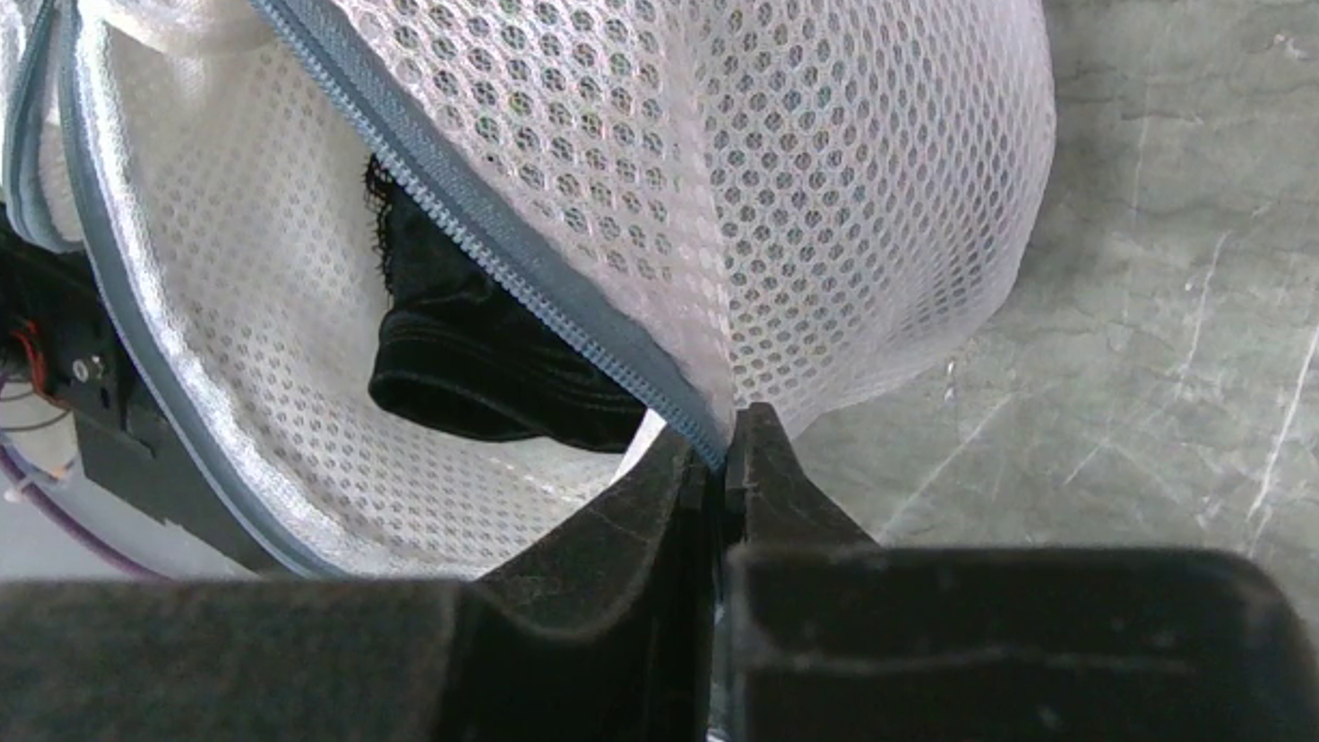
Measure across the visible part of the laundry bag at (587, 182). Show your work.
Actual size ≈ 23.0 cm
Endpoints: (5, 182), (1044, 182)
Size in the image = 1044 - 5 = 1039 px
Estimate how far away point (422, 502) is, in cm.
21.1
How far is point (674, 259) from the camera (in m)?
0.116
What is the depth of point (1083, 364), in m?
0.221
